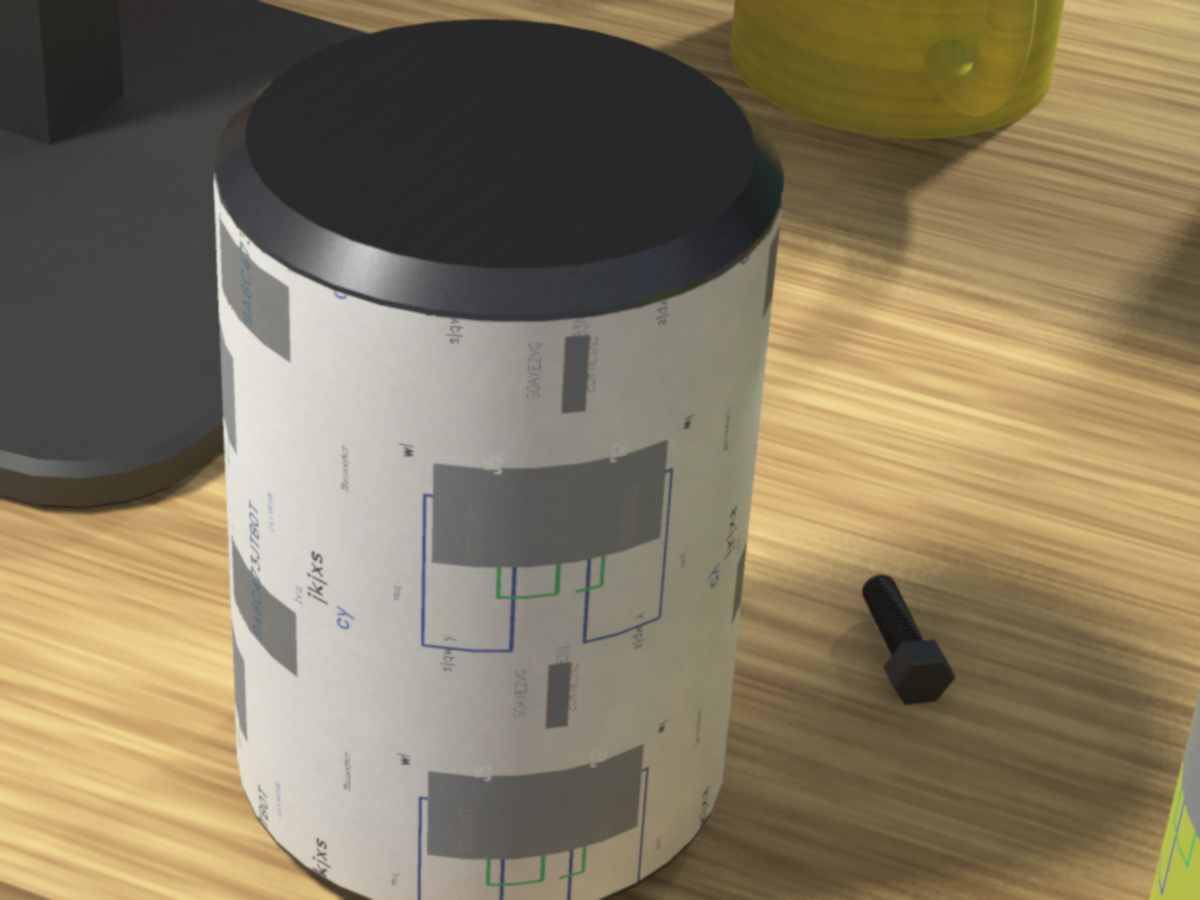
### I'm checking: the bolt seen at (906, 645) further than 0.2 m from the camera? True or false?
True.

### Estimate depth: the can seen at (489, 452).
Approx. 0.327 m.

### How much farther than pixel (448, 682) is pixel (1038, 772) from the camera?
Approx. 0.063 m.

### How far is the can seen at (489, 452) located from the bolt seen at (906, 645)?
Approx. 0.117 m.

### Can you measure pixel (211, 453) to pixel (448, 682)?
Approx. 0.128 m.

### Please tell me the depth of pixel (758, 196) as seen from the camera.
Approx. 0.336 m.

### If I'm looking through this camera, how far away is pixel (211, 453)?
Approx. 0.464 m.

